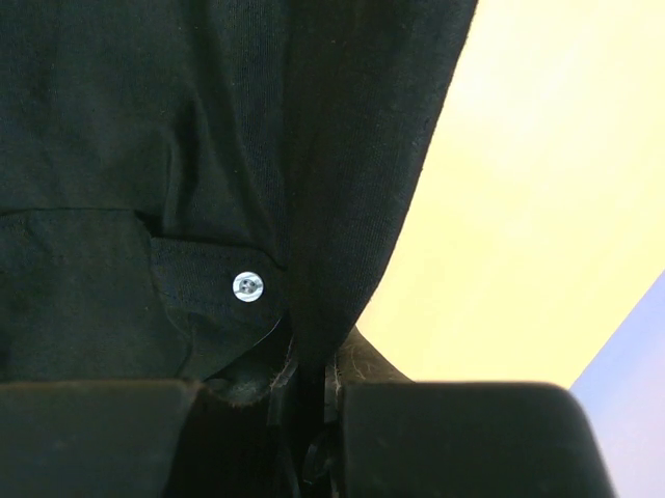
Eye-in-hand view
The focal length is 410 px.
### Report the point-to-point distance between the spot at [156, 143] and the small pale button seen at [247, 287]. Use millimetres. Number only.
71

### Checking: how far is the small pale button seen at [247, 287] from my camera right now, in millimetres? Number only.
184

### What is the distance between the camera and the spot at [156, 143], in millimetres? Number only.
163

### Give the 3D distance separating the spot at [380, 321] and the spot at [584, 189]. Use millimetres. Number only.
173

### Depth of the spot at [245, 311] minus depth of the spot at [109, 19], in millimetres? Number only.
43

### From this vantage point, how far off is the spot at [584, 189], in millimetres? Number only.
289

### How far back from the lens is the spot at [16, 56], in millimetres? Number only.
142

### What's the 3D distance the spot at [535, 132] to the spot at [109, 19], in millimetres? Number only.
229

